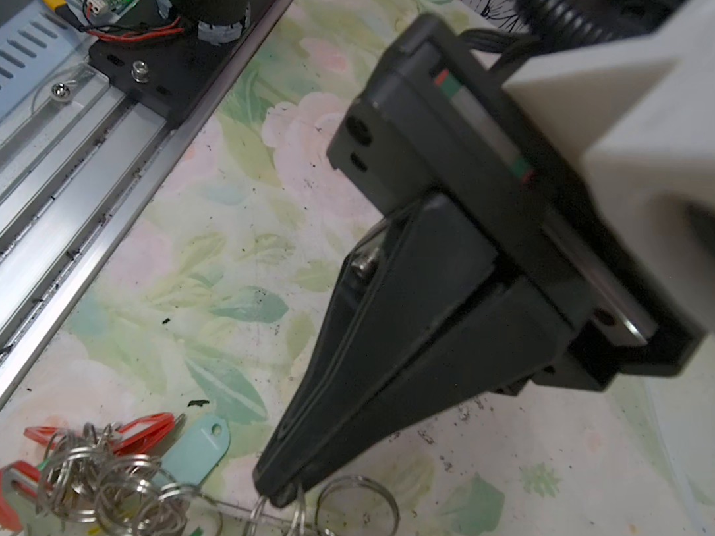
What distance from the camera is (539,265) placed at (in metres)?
0.106

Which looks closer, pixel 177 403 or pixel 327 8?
pixel 177 403

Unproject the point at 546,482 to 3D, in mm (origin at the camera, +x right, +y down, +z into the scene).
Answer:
(128, 140, 312)

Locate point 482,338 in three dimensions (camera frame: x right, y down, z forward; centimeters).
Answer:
(2.8, 1.6, 10.6)

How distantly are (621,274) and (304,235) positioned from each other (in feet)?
0.714

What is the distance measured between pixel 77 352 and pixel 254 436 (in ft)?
0.333

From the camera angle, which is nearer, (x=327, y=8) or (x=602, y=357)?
(x=602, y=357)

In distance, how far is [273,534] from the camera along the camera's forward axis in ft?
0.702

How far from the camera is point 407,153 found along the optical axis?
0.105 m

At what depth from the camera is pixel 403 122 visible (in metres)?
0.100

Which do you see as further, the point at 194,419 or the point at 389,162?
the point at 194,419

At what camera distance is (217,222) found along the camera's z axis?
11.02 inches

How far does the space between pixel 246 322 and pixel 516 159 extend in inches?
7.48

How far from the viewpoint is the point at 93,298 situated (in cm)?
22.4

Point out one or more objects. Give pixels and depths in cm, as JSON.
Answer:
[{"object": "keys", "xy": [0, 500], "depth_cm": 16.6}]

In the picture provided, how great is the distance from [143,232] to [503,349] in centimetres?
22.2

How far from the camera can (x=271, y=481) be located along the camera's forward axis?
0.106 meters

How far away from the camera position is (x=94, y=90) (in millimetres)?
280
